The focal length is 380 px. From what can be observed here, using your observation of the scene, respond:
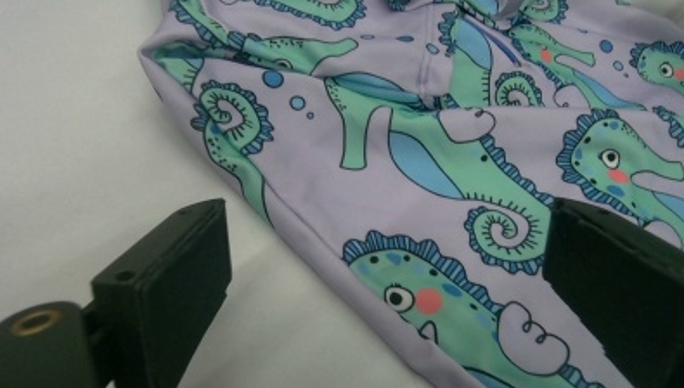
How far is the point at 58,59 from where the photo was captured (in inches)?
5.78

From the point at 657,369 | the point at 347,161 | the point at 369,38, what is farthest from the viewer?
the point at 369,38

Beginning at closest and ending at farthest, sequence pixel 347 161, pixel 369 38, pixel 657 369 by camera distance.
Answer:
pixel 657 369
pixel 347 161
pixel 369 38

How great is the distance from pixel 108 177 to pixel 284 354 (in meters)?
0.081

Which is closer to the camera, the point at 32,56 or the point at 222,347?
the point at 222,347

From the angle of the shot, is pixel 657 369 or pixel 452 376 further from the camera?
pixel 452 376

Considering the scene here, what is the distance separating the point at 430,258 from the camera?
12.9 centimetres

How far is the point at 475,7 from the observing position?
199mm

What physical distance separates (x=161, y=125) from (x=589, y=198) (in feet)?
0.549

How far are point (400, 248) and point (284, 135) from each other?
0.061 metres

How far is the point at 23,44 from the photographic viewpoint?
14.8 cm

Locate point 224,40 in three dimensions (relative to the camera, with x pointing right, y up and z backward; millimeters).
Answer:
(-45, 59, -144)

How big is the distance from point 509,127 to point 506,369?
0.094 meters

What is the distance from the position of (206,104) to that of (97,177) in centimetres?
4.3

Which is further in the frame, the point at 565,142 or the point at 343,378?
the point at 565,142

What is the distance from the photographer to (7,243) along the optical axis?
0.357ft

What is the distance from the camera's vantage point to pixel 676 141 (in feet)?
0.552

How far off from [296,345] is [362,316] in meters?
0.021

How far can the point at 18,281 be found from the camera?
4.10 inches

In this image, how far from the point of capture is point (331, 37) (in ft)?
0.551

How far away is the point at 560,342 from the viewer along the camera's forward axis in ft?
0.386

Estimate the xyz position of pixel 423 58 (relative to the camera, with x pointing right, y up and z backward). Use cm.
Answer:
(3.6, 6.0, -16.5)

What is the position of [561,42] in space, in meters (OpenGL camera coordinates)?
(0.128, 0.088, -0.215)
